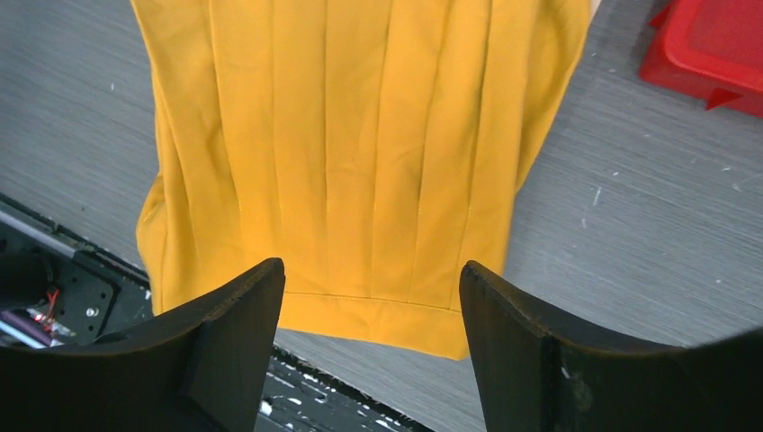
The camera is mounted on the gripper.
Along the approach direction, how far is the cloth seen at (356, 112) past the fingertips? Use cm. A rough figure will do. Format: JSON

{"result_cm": 22}

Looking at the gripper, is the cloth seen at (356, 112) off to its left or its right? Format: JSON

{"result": "left"}

